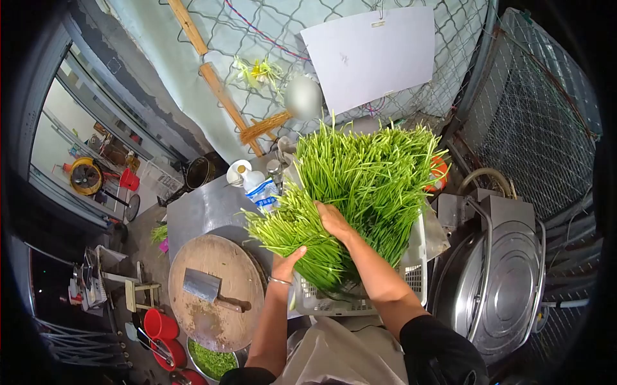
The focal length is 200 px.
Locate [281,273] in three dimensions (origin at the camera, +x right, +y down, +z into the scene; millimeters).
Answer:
(-57, 204, 443)

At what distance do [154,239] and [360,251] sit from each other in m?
1.798

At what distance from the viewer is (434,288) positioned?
1.964ft

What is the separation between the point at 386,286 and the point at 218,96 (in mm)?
800

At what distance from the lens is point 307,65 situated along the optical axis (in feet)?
2.238

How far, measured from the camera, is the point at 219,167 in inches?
72.74

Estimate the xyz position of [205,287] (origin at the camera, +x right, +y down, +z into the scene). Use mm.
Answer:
(-360, 362, 590)

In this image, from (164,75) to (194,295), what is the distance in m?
0.777

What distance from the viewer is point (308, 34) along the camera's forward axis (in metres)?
0.499

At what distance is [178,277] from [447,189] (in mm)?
1868

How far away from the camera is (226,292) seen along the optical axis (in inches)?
23.05

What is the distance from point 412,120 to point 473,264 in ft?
3.526

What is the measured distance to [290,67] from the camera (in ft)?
2.229

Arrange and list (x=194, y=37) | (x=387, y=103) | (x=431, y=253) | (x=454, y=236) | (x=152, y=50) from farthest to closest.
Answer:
1. (x=387, y=103)
2. (x=454, y=236)
3. (x=431, y=253)
4. (x=194, y=37)
5. (x=152, y=50)

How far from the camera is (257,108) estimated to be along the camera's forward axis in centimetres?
79.5

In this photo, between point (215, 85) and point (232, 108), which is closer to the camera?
point (215, 85)

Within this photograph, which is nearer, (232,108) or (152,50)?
(152,50)

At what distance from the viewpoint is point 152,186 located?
155.2 centimetres

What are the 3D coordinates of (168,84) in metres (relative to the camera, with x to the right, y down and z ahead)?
(-0.434, -0.331, 0.455)

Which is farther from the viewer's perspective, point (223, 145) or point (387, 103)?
point (387, 103)

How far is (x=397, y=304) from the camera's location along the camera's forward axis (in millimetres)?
318

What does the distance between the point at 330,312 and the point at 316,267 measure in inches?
5.13

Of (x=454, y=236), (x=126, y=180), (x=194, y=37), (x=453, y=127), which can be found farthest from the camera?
(x=126, y=180)
